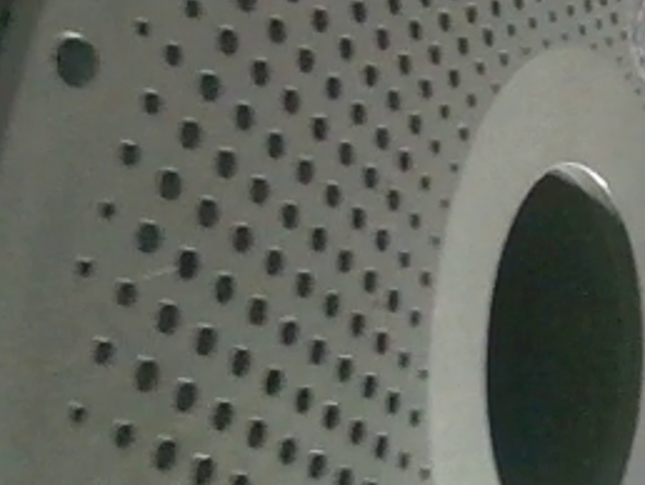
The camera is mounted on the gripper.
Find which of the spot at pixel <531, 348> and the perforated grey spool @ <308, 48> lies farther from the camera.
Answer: the spot at pixel <531, 348>
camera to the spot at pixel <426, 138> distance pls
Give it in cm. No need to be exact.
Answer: approx. 11 centimetres
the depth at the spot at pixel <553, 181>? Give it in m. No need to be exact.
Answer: approx. 0.14 metres
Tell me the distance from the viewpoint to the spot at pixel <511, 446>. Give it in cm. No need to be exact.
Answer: approx. 15 centimetres
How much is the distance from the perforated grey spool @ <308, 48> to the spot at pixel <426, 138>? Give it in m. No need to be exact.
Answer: approx. 0.02 metres
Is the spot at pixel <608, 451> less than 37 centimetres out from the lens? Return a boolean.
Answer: true
